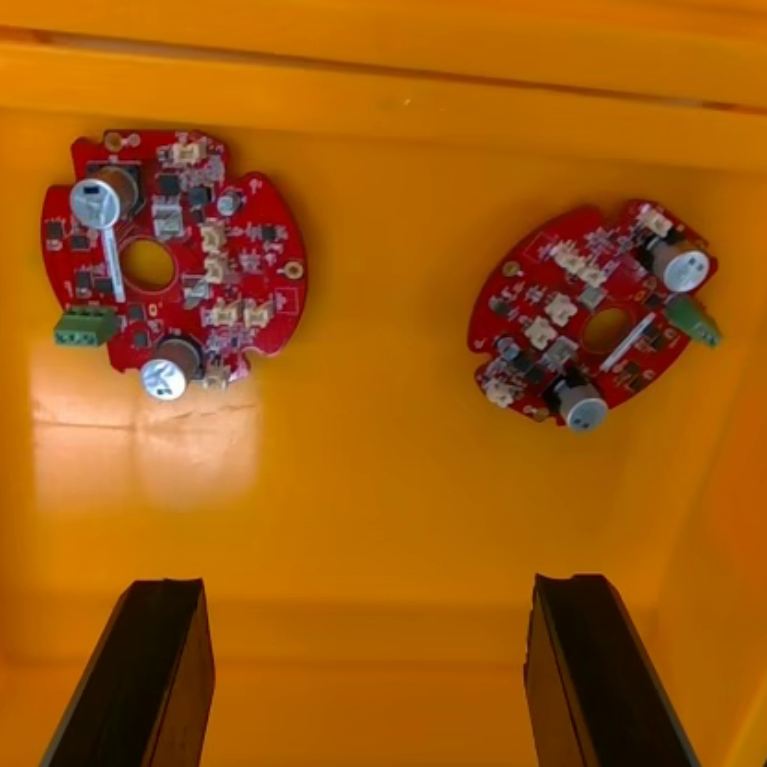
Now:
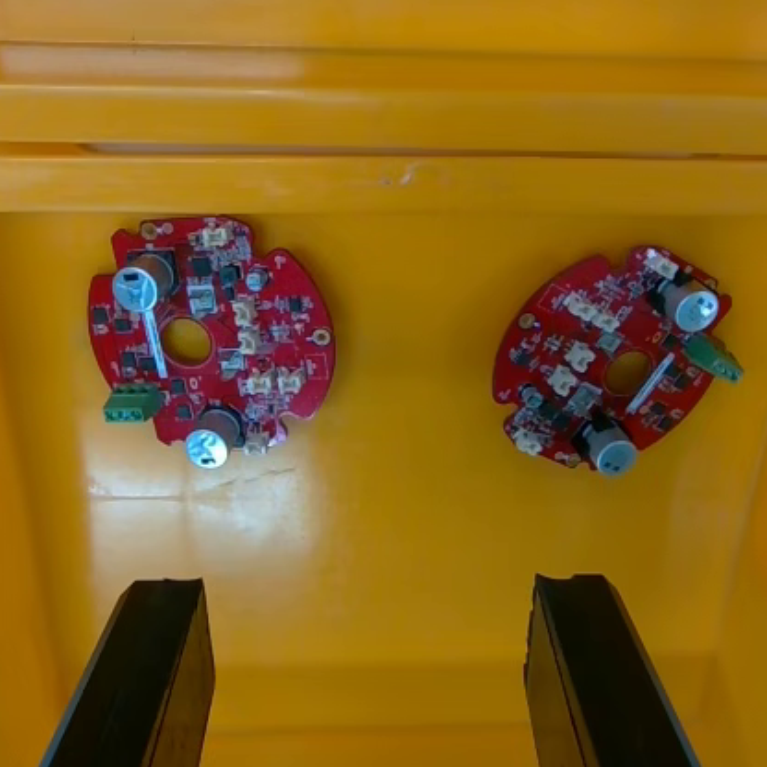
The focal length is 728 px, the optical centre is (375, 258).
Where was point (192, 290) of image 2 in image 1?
[158, 210]
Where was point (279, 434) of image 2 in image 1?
[241, 368]
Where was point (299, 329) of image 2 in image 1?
[271, 259]
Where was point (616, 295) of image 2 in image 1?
[605, 249]
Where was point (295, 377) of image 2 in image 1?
[263, 310]
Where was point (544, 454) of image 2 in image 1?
[514, 406]
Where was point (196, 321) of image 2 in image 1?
[159, 244]
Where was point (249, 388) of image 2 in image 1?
[213, 318]
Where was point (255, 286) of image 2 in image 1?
[226, 210]
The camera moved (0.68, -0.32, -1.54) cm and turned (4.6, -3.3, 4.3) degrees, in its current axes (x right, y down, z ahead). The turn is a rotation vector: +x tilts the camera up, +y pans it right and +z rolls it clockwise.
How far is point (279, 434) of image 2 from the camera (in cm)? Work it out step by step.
Same point in image 1: (241, 368)
Lens distortion: small
Without the rotation = (241, 368) rotated by (-4.6, 3.3, -4.3) degrees = (293, 436)
Parallax in x = 293 - 279 = 14 px
Pixels from centre = 293 - 375 = -82 px
Depth = (focal length · move right - pixels from centre · move ahead) / parallax = (728 · 0.68 - (-82) · (-1.54)) / 14 = (495.04 - 126.28) / 14 = 368.76 / 14 = 26.3 cm
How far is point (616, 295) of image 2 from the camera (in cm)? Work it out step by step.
Same point in image 1: (605, 249)
Lens distortion: small
Without the rotation = (605, 249) rotated by (-4.6, 3.3, -4.3) degrees = (653, 289)
Parallax in x = 653 - 616 = 37 px
Pixels from centre = 653 - 375 = 278 px
Depth = (focal length · move right - pixels from centre · move ahead) / parallax = (728 · 0.68 - 278 · (-1.54)) / 37 = (495.04 - (-428.12)) / 37 = 923.16 / 37 = 25.0 cm
